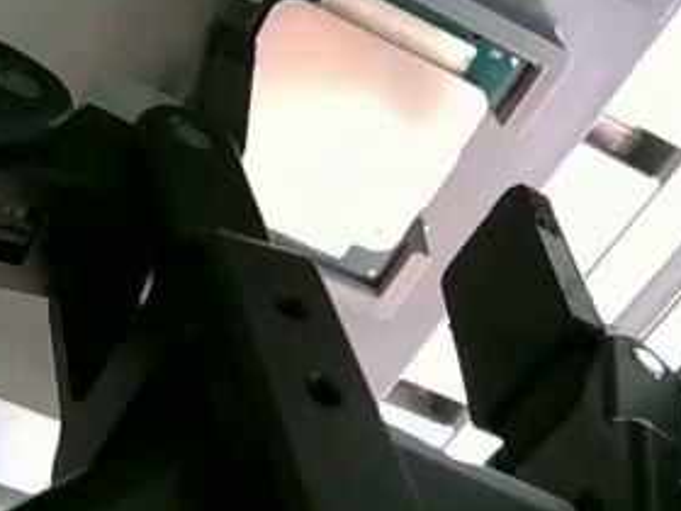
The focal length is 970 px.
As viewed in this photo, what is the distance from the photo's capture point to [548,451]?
11.9 cm

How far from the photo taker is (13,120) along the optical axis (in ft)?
0.330

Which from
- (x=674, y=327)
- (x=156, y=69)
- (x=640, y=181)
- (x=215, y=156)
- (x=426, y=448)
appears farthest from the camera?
(x=674, y=327)

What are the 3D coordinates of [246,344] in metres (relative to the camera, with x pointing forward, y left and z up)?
(0.082, 0.008, -0.008)

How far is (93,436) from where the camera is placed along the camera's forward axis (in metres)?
0.101

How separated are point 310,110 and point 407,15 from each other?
0.92 inches

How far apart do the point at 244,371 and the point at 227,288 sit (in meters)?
0.010

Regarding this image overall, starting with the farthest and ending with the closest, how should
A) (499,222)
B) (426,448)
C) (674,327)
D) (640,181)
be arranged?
(674,327) → (640,181) → (499,222) → (426,448)

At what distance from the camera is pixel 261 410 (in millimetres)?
77

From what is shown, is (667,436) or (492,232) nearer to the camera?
(667,436)

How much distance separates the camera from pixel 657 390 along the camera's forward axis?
11.9cm

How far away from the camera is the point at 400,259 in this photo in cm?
19.3

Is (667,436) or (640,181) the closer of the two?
(667,436)

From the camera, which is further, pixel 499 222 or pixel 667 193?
pixel 667 193

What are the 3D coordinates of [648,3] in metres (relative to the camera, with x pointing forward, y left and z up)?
(0.154, -0.049, 0.040)

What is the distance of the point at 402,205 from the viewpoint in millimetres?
181

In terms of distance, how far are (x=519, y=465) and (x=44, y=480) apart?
16.1 cm

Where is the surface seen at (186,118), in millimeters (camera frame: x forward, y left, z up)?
(118, 19, 17)

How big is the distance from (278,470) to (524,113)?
117 millimetres

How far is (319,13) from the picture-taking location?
0.160 metres

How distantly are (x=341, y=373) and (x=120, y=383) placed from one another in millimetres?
27

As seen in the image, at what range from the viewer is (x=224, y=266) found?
9.0cm

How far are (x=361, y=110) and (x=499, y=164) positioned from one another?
0.125ft
